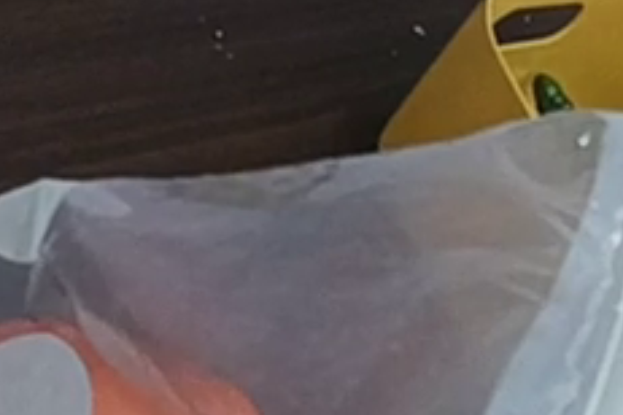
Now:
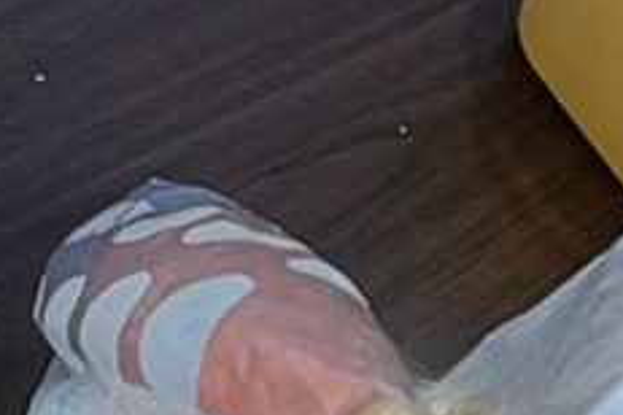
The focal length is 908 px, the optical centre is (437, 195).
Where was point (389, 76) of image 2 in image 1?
[256, 163]
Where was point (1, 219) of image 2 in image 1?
out of view
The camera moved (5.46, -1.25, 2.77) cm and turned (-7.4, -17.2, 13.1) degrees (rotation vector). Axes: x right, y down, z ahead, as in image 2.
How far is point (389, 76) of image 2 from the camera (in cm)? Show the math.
Match in image 1: (256, 163)
Lens distortion: small
Without the rotation = (256, 163) rotated by (7.4, 17.2, -13.1) degrees = (513, 57)
Parallax in x = 513 − 389 = 124 px
Pixels from centre = 513 − 437 = 76 px
Depth = (focal length × move right − pixels from centre × move ahead) ÷ parallax = (908 × 5.46 − 76 × 2.77) ÷ 124 = (4957.68 − 210.52) ÷ 124 = 4747.16 ÷ 124 = 38.3 cm
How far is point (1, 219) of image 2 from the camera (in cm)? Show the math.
Match in image 1: out of view, so can't triangulate
Estimated depth ≈ 31.9 cm
